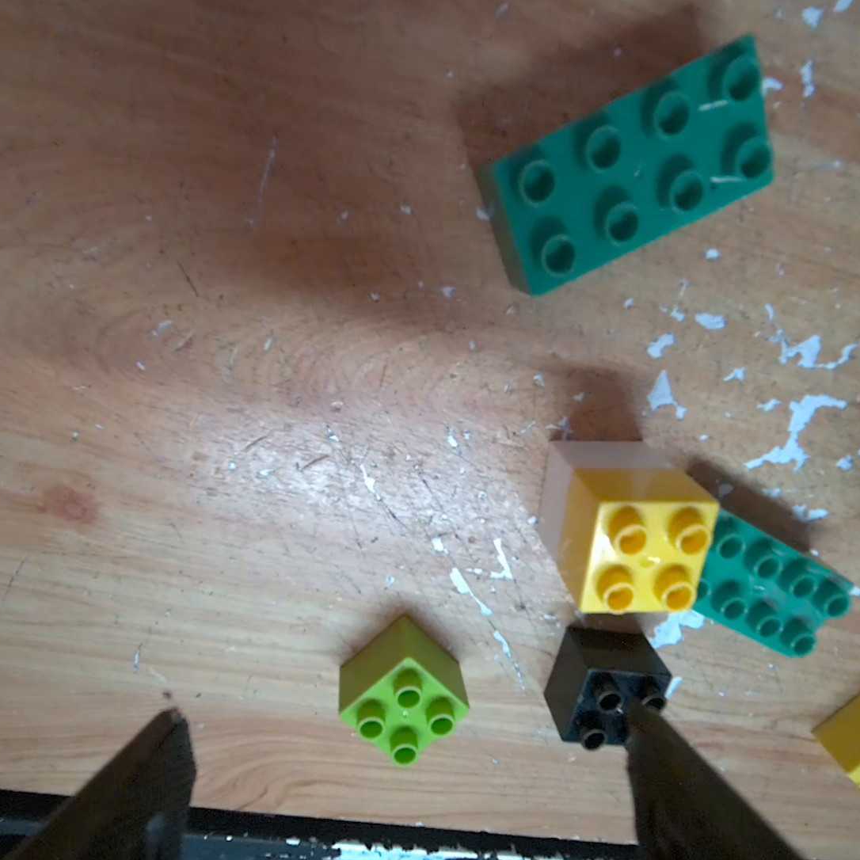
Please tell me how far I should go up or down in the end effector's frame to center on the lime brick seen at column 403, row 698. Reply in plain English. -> For the arm to point straight at the lime brick seen at column 403, row 698, its up/down shift in the gripper's own frame is 5.9 centimetres down.
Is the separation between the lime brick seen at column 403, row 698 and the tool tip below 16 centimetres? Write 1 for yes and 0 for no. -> 1
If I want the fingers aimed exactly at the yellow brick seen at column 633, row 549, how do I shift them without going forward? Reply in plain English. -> For a straight-on approach to the yellow brick seen at column 633, row 549, shift the end effector 5.9 centimetres right and 0.3 centimetres up.
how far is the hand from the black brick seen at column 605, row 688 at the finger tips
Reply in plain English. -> The straight-line distance between the gripper tips and the black brick seen at column 605, row 688 is 10.9 centimetres.
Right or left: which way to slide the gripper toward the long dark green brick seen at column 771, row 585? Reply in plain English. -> The lateral correction needed for the long dark green brick seen at column 771, row 585 is to the right.
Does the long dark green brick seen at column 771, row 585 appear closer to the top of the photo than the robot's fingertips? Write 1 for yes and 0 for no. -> 1.
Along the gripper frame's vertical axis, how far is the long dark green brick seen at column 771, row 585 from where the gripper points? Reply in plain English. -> The up/down offset of the long dark green brick seen at column 771, row 585 from the tool axis, in the gripper's frame, is 3.0 centimetres down.
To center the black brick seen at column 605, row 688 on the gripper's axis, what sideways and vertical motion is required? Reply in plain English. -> The alignment correction needed for the black brick seen at column 605, row 688 in the end effector's frame is 6.7 centimetres right and 6.2 centimetres down.
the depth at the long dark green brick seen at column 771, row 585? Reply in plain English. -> Relative to the camera, the long dark green brick seen at column 771, row 585 sits at a depth of 17.2 centimetres.
